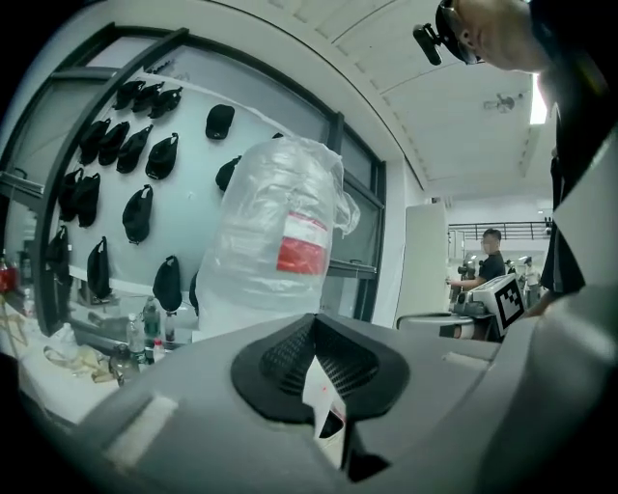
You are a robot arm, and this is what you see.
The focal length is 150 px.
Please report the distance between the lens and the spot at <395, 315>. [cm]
roughly 132.9 centimetres
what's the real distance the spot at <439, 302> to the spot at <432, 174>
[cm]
roughly 233.4 centimetres
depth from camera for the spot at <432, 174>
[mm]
roughly 2054 millimetres
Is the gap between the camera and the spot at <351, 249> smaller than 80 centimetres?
no
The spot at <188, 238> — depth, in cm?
roughly 60.5 centimetres
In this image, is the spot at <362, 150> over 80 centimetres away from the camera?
yes
